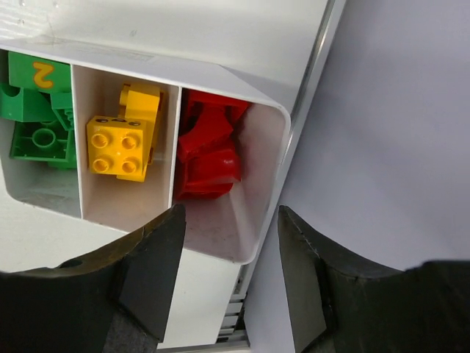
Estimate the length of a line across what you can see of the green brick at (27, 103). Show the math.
Physical span ≈ 1.9 cm
Opposite edges: (23, 122), (31, 90)
Apparent span = √((31 − 23)² + (122 − 90)²) = 33 px
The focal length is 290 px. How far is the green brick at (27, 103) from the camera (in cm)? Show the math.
Depth = focal length × physical span ÷ apparent span = 290 × 1.9 ÷ 33 = 16.7 cm
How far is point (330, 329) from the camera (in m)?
0.065
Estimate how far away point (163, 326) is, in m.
0.110
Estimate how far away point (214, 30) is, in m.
0.227
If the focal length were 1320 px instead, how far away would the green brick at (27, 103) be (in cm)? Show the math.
Depth = focal length × physical span ÷ apparent span = 1320 × 1.9 ÷ 33 = 76.0 cm
